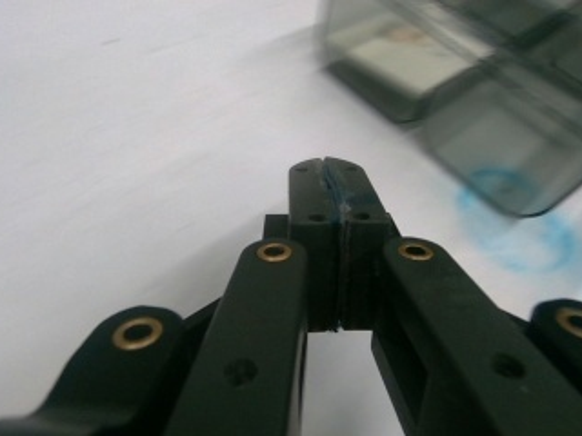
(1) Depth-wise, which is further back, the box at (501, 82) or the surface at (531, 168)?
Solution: The box at (501, 82)
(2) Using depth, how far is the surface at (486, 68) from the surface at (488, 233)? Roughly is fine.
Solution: 10 centimeters
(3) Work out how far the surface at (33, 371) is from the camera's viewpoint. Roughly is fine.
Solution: 10 centimeters
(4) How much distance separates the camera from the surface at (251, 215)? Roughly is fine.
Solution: 14 centimeters
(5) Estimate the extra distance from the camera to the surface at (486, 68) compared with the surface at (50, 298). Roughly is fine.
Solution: 8 centimeters
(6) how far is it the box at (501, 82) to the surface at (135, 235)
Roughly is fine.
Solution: 19 centimeters
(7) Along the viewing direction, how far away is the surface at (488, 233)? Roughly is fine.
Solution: 15 centimeters
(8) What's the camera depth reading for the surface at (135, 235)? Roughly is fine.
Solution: 13 centimeters
